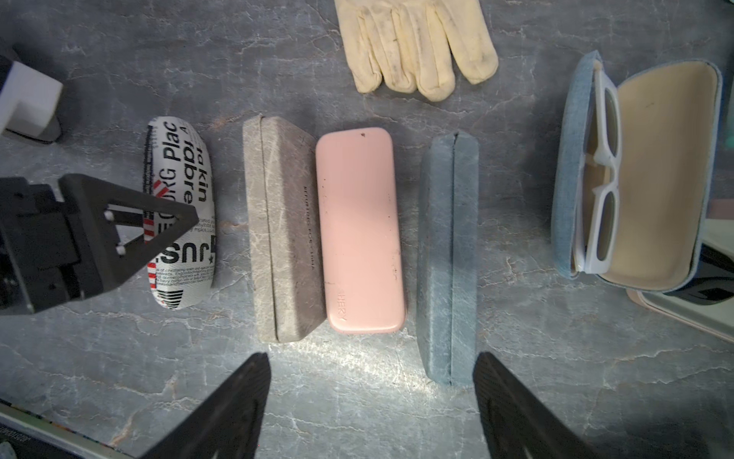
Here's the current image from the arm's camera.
### Between the spot at pixel x=512, y=237 and the spot at pixel x=112, y=25, which is at greater depth?
The spot at pixel x=112, y=25.

### How far is the spot at pixel x=500, y=79 from me, looking through this camera? Say it as you would aloud.
Twenty-four centimetres.

### Next, the distance between the spot at pixel x=462, y=72 and the spot at pixel x=512, y=237. Say it as you would aloud.
Fifteen centimetres.

### What is the distance between the camera and the spot at pixel x=327, y=192? Say it as you would aloud.
Twenty-two centimetres.

### What's the distance to the spot at pixel x=532, y=271 from the camera position? Say it as you would aloud.
Twenty-three centimetres.

